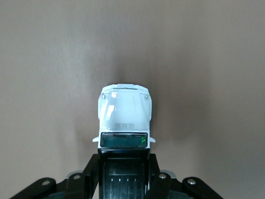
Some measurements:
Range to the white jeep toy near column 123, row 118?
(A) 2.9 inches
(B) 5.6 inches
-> B
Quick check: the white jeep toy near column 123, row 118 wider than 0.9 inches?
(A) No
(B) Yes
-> B
